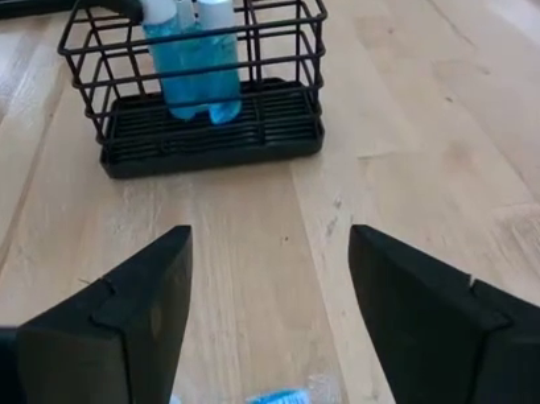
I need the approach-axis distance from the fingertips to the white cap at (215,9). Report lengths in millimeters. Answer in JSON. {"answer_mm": 178}
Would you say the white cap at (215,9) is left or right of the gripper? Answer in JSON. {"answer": "left"}
